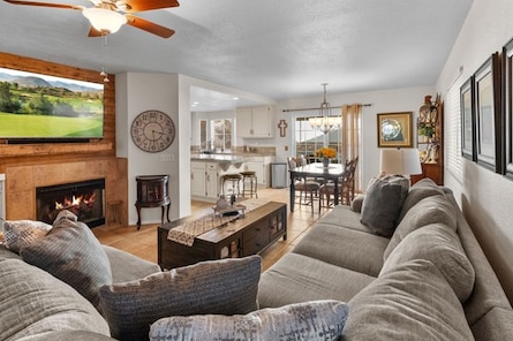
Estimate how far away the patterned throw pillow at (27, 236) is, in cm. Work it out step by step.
Edges: (2, 228), (51, 228)
Real size ≈ 24.1 cm
Size in the image = 51 - 2 = 49 px
Focal length ≈ 280 px
Distance = focal length · real size / size in the image = 280 · 24.1 / 49 = 137.7 cm
